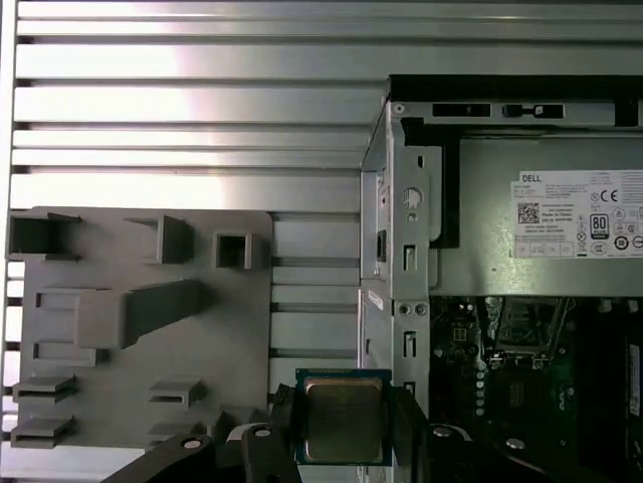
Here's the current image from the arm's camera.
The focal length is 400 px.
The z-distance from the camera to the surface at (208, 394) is 0.341 meters.
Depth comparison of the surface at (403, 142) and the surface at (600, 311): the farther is the surface at (600, 311).
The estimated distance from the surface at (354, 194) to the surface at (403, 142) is 0.172 meters.
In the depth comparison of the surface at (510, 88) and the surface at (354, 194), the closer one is the surface at (510, 88).
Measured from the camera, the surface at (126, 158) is 0.355 meters away.
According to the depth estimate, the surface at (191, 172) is 0.354 meters from the camera.
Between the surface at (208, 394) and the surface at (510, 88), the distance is 0.316 meters.
